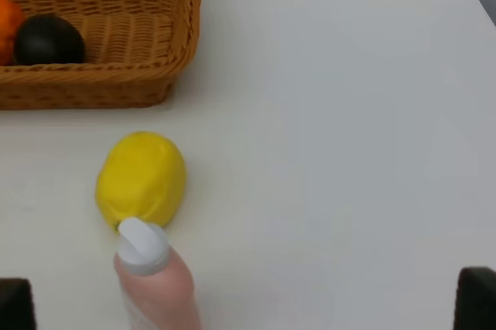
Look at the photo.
**If you index the photo as a matrix with rows counted from the top, does the lemon near (x=140, y=184) sit in a later row than the pink bottle near (x=156, y=278)? Format: JSON**
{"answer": "no"}

**Which half of the picture would contain the lemon near (x=140, y=184), left or right, after a flip that keeps the left and right edges where they are? Format: JSON**
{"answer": "left"}

